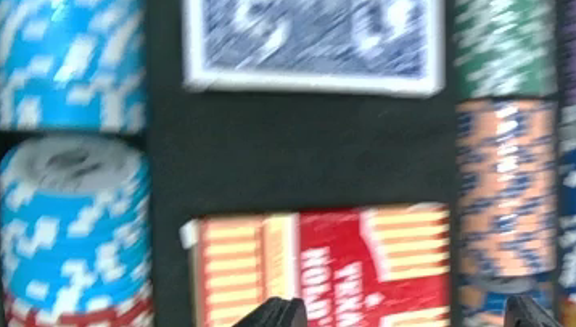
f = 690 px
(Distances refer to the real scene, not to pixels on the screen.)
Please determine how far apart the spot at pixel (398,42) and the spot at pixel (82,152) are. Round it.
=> 4 inches
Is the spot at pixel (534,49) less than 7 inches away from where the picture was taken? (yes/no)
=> no
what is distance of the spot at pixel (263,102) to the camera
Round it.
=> 9 inches
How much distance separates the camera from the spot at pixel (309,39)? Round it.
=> 9 inches
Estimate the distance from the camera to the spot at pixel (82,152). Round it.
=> 9 inches
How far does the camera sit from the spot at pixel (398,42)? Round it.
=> 10 inches
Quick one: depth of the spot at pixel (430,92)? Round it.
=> 10 inches
